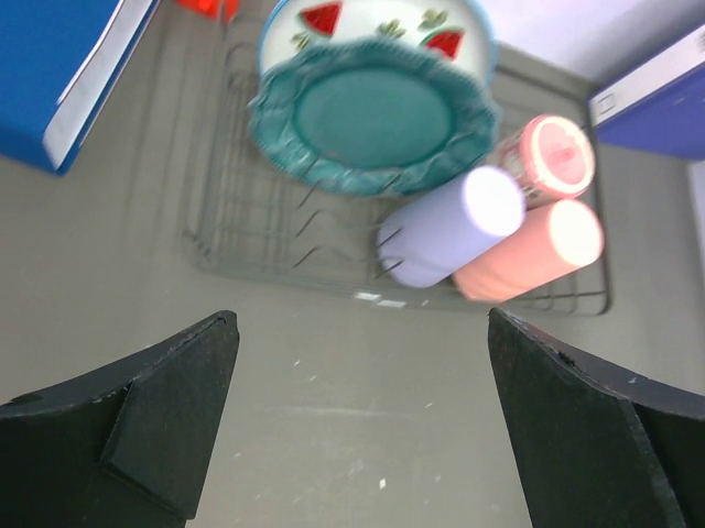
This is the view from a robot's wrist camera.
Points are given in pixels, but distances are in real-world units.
The estimated distance from the spot at (6, 194) to the spot at (239, 216) is 18.7 cm.
In this image, the depth of the spot at (375, 245) is roughly 46.6 cm.
The distance between the lens and the spot at (6, 194) is 34.8 cm.
Depth-wise, of the spot at (413, 52) and the spot at (239, 216), the nearer is the spot at (413, 52).
